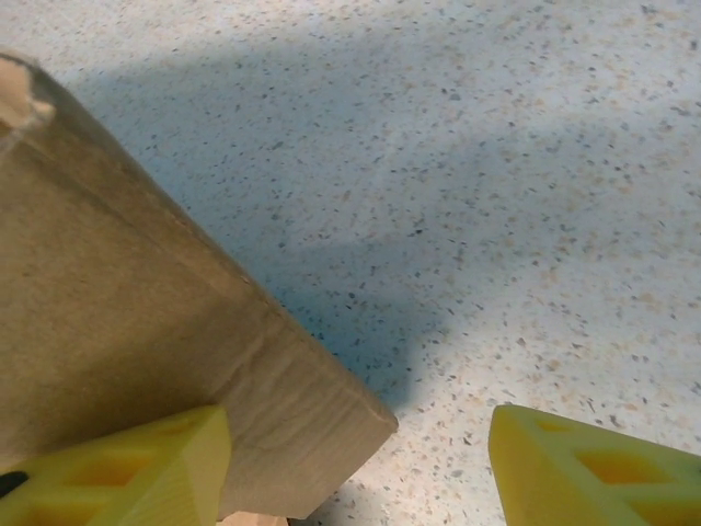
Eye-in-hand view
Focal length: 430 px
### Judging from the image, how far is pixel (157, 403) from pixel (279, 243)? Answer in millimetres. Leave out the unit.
152

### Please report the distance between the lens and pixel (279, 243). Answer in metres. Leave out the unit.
0.229

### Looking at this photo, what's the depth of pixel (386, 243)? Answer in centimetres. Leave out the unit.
20.4

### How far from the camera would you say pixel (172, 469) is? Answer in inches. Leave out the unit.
2.7

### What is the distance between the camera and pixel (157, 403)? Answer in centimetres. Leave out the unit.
8.2

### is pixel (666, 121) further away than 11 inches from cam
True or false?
False.

